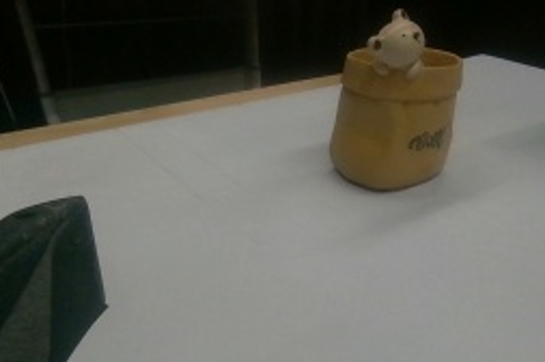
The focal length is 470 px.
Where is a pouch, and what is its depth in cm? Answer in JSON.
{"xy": [395, 134], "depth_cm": 28.9}
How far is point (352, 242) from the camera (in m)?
0.259
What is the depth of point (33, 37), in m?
1.378
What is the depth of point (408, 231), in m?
0.271
